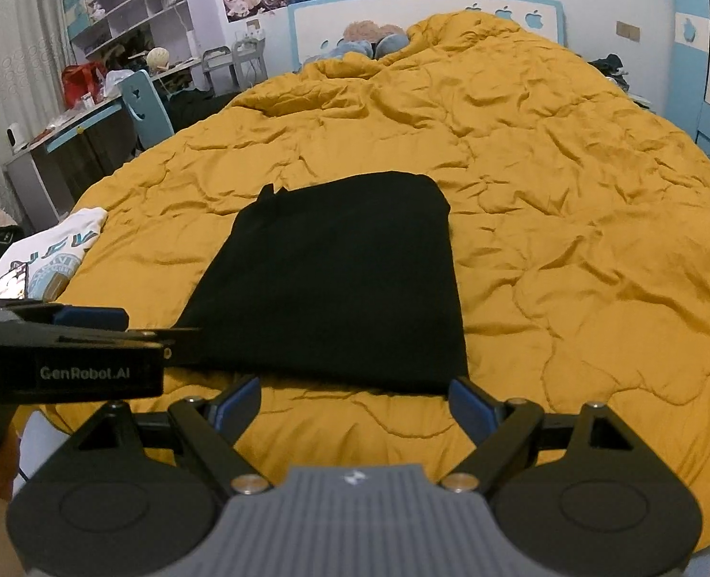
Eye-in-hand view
Q1. Need depth of the light blue chair @ [145, 108] from the camera.
[1] 119.5 cm
[2] 58.3 cm
[3] 244.9 cm
A1. 1

Q2. When you look at this photo, can you tell me which of the two, the spot at pixel [355, 70] or the white printed T-shirt @ [49, 257], is positioned farther away from the camera that took it?
[1] the spot at pixel [355, 70]
[2] the white printed T-shirt @ [49, 257]
A2. 1

Q3. Along the viewing direction, how far away is the spot at pixel [558, 328]?
[1] 7.2 cm
[2] 14.1 cm
[3] 27.6 cm
A3. 3

Q4. How far away does the spot at pixel [146, 169] sit from the point where this was shot?
[1] 211.5 cm
[2] 355.4 cm
[3] 74.9 cm
[4] 125.8 cm
A4. 3

